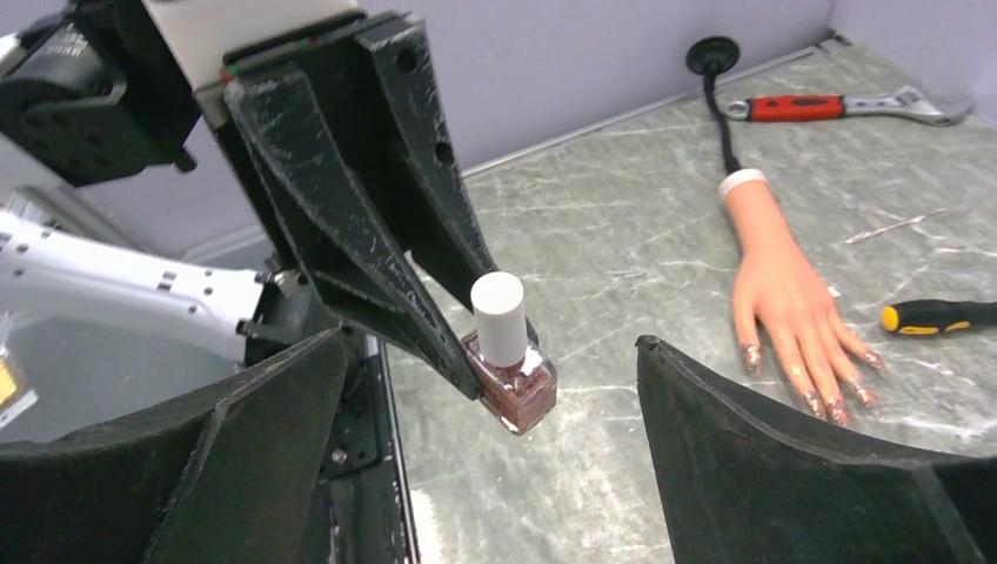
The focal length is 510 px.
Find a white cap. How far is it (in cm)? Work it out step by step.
Position in the image: (496, 290)
Opposite edges: (475, 321), (524, 317)
Span in the image = √((524 − 475)² + (321 − 317)²) = 49 px
Actual span ≈ 1.5 cm
Depth = focal length × actual span ÷ span in the image = 510 × 1.5 ÷ 49 = 15.6 cm
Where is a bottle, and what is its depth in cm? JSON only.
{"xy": [514, 367], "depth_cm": 17.2}
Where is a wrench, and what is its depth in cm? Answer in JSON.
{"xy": [936, 111], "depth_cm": 57.1}
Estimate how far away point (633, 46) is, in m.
0.665
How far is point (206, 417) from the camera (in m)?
0.084
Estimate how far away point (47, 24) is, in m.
0.242
